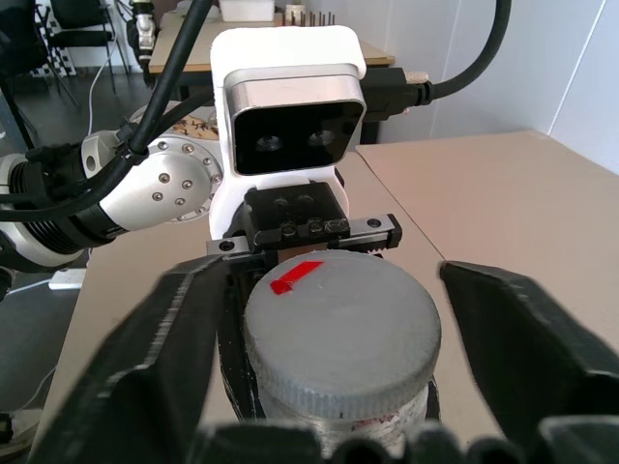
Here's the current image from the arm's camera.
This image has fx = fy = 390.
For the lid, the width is 1.7 inches.
